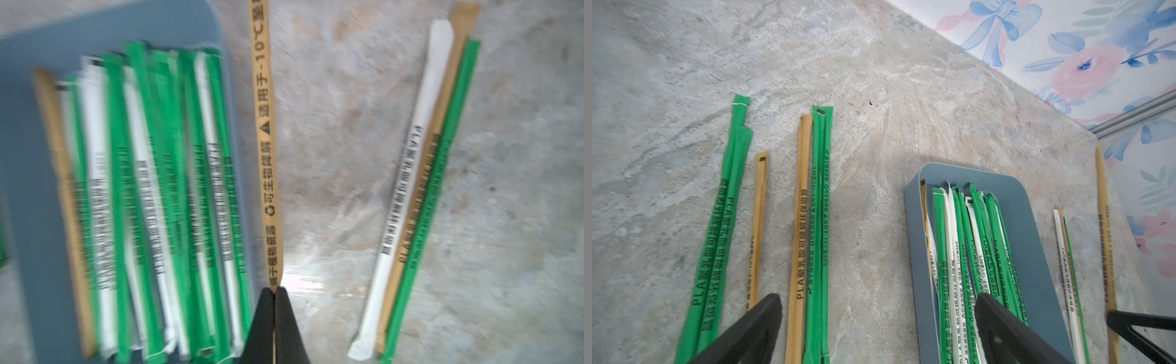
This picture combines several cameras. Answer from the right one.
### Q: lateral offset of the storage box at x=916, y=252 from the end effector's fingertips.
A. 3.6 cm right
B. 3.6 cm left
A

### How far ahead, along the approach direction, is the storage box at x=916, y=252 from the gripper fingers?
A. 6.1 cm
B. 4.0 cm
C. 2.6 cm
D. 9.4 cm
D

